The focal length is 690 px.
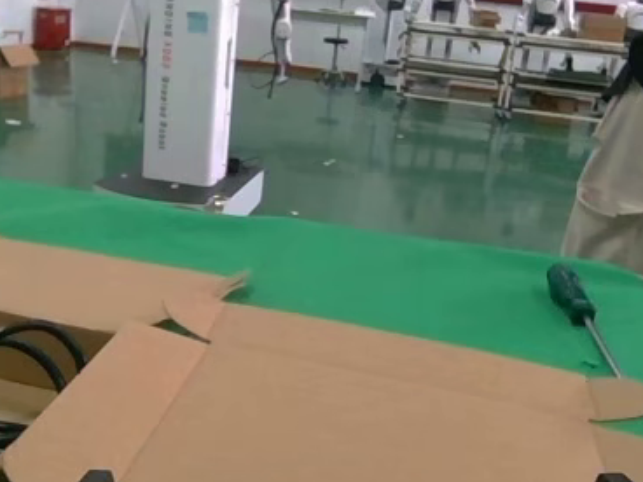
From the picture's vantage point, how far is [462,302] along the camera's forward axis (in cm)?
65.7

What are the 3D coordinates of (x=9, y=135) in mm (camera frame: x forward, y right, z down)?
(4061, -1893, -641)

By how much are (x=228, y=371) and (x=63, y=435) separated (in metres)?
0.108

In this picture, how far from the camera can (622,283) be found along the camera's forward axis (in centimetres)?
74.5

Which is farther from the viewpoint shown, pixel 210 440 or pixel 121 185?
pixel 121 185

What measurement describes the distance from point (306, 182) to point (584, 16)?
3.788 metres

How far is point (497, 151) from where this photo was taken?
4.951 metres

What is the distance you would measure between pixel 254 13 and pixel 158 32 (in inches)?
147.76

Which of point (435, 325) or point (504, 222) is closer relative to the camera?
point (435, 325)

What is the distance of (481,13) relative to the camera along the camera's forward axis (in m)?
6.201

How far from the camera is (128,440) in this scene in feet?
1.091

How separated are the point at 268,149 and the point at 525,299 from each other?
3744 mm

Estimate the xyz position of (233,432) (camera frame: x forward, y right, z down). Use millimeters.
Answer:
(355, -45, 98)

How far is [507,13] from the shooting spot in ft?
20.816

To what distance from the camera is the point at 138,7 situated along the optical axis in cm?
658.9

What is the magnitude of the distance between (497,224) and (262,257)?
9.534 feet

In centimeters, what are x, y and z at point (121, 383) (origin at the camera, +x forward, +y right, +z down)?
(36.4, -10.6, 7.5)

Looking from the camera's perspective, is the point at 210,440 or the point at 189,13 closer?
the point at 210,440

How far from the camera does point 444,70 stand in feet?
19.978

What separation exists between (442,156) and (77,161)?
2341mm

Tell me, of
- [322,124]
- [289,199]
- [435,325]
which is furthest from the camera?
[322,124]

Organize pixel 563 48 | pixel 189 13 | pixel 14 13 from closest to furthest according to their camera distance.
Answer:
1. pixel 189 13
2. pixel 563 48
3. pixel 14 13

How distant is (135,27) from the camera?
6.647 metres
